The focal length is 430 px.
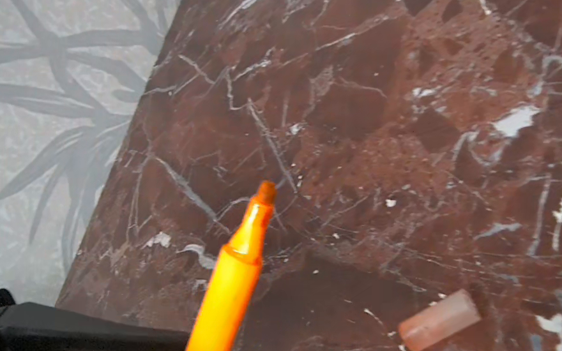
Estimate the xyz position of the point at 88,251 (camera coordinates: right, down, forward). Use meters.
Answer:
(-0.250, 0.095, 0.567)

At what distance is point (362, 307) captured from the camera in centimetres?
24.2

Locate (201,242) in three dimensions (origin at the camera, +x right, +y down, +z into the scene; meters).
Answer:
(-0.071, 0.059, 0.388)

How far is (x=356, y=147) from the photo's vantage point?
30.1 centimetres

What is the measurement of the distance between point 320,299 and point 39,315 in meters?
0.16

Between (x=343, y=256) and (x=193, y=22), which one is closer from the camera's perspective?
(x=343, y=256)

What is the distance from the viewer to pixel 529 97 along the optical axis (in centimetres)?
22.6

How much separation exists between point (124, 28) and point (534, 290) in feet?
2.25

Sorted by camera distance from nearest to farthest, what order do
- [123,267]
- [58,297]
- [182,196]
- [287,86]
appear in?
[287,86] → [182,196] → [123,267] → [58,297]

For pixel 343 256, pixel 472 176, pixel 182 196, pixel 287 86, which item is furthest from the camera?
pixel 182 196

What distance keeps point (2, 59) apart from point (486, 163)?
0.63 m

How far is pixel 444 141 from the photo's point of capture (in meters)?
0.25

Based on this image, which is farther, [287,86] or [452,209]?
[287,86]

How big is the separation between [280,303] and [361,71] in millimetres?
171

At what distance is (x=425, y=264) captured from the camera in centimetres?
22.7

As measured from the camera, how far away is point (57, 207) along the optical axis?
0.64 m

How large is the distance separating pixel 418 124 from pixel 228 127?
217 mm

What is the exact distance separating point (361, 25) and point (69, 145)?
1.599ft

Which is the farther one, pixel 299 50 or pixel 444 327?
pixel 299 50

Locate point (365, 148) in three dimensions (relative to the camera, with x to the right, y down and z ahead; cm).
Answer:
(5.8, -1.6, 29.5)

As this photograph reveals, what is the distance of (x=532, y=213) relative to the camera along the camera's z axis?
19.9cm

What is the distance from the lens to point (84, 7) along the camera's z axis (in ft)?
2.21

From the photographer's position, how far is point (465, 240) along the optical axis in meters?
0.22
